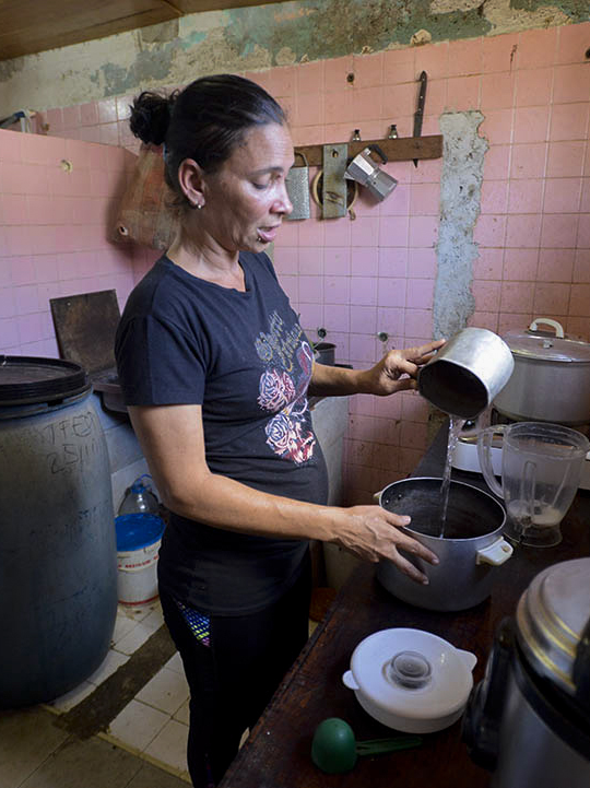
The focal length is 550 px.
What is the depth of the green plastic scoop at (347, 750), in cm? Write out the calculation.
Endpoints: (320, 722), (417, 745)
Real size ~ 11.3 cm
Size in pixels = sqrt((417 - 320)**2 + (745 - 722)**2) = 100 px
Depth = focal length * real size / size in pixels = 550 * 11.3 / 100 = 62.1 cm
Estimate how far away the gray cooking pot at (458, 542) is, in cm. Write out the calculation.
Endpoints: (380, 562), (507, 561)
Real size ~ 20.2 cm
Size in pixels = sqrt((507 - 380)**2 + (562 - 561)**2) = 127 px
Depth = focal length * real size / size in pixels = 550 * 20.2 / 127 = 87.5 cm
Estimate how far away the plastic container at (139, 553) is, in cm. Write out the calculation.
Endpoints: (138, 512), (142, 604)
Real size ~ 37.4 cm
Size in pixels = sqrt((142 - 138)**2 + (604 - 512)**2) = 92 px
Depth = focal length * real size / size in pixels = 550 * 37.4 / 92 = 223.6 cm
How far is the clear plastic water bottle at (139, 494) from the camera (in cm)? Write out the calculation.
Endpoints: (118, 505), (161, 506)
Real size ~ 19.0 cm
Size in pixels = sqrt((161 - 118)**2 + (506 - 505)**2) = 43 px
Depth = focal length * real size / size in pixels = 550 * 19.0 / 43 = 243.0 cm
